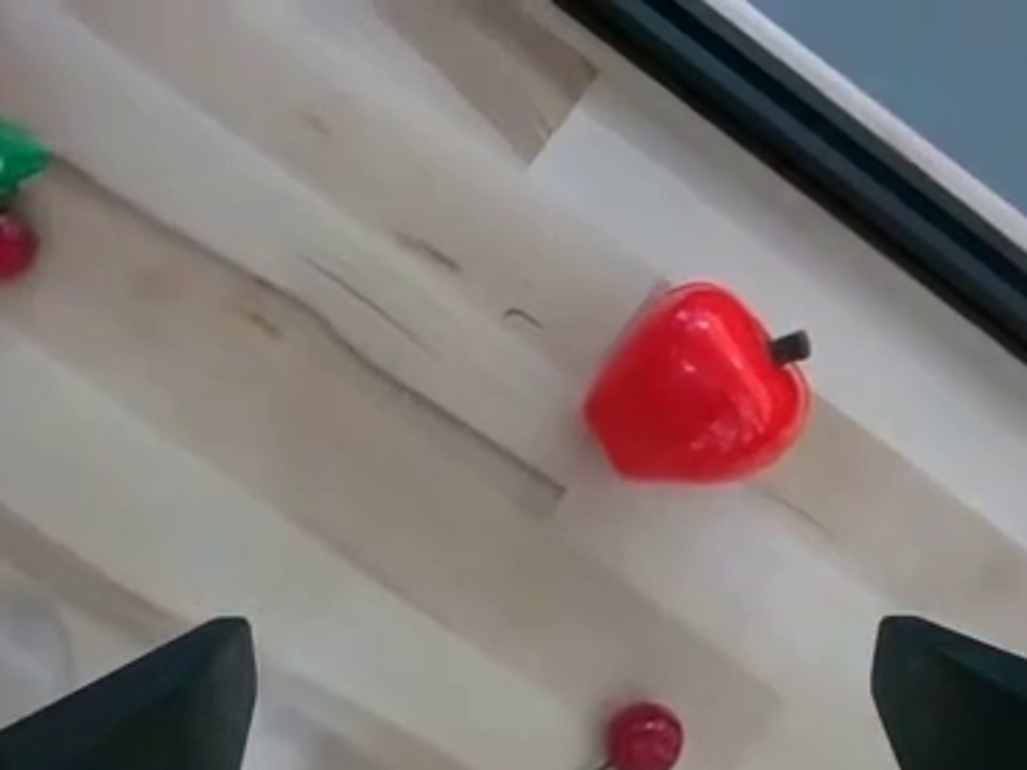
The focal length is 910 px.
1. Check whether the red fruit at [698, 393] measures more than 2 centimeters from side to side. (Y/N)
Y
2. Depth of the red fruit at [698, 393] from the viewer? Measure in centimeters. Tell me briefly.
Close to 25 centimeters.
